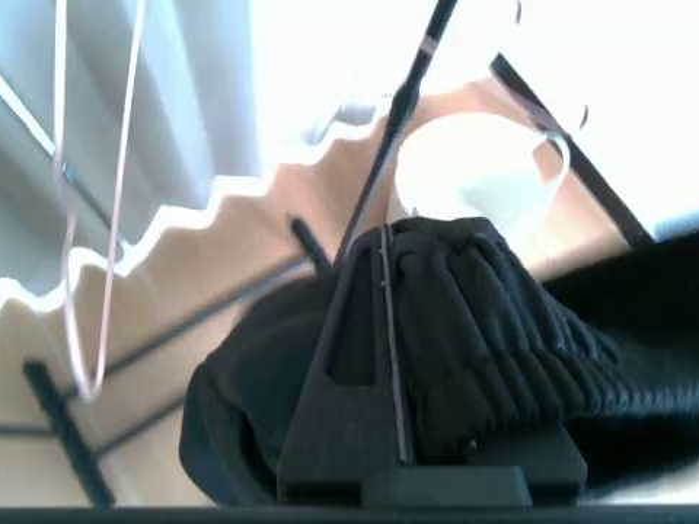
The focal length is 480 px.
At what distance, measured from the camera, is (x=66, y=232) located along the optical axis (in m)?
1.14

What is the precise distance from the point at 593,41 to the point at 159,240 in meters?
1.42

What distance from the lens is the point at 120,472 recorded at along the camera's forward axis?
3.816 ft

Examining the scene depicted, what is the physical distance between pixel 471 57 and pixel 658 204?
78.4 cm

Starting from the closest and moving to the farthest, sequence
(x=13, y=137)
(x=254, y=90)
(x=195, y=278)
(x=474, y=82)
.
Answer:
1. (x=13, y=137)
2. (x=254, y=90)
3. (x=195, y=278)
4. (x=474, y=82)

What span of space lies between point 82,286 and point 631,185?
5.569 ft

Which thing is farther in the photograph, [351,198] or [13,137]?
[351,198]

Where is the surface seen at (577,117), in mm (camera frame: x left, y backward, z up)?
(-778, -1592, 494)

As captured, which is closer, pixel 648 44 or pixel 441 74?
pixel 648 44

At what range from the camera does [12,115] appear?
30.26 inches

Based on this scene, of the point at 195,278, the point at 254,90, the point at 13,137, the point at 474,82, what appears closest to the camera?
the point at 13,137

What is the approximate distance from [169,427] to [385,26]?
113.1 cm

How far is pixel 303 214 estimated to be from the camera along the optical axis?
147.3 cm

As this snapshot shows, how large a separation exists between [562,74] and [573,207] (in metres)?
0.45

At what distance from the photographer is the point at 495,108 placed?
1737 mm

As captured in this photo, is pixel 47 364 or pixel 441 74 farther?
pixel 441 74

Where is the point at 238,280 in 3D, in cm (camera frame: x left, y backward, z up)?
(31.3, -136.9, -5.1)

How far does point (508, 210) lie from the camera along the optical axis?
1.35 metres

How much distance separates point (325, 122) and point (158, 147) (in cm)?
51.4

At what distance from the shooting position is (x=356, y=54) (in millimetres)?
1212

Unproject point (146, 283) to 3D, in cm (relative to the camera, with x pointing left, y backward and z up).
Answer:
(55.3, -132.7, -5.7)

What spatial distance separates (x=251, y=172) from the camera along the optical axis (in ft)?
4.64

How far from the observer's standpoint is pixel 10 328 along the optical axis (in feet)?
4.06
